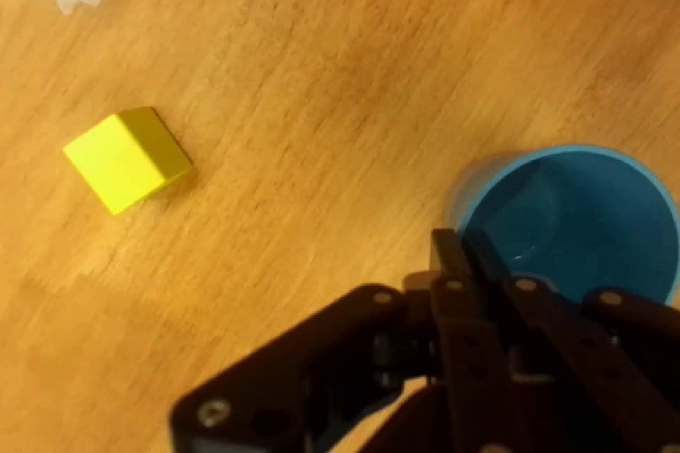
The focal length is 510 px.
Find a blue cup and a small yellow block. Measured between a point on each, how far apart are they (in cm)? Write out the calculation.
Blue cup: at (562, 208), depth ≈ 23.0 cm
Small yellow block: at (127, 156), depth ≈ 21.1 cm
Gap in the image plane ≈ 18.9 cm
Depth gap = 23.0 - 21.1 = 1.9 cm
Straight-line distance = sqrt(gap in the image plane^2 + depth gap^2) = sqrt(18.9^2 + 1.9^2) = 19.0 cm
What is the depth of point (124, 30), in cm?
22.8
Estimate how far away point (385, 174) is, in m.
0.25
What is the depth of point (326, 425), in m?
0.10
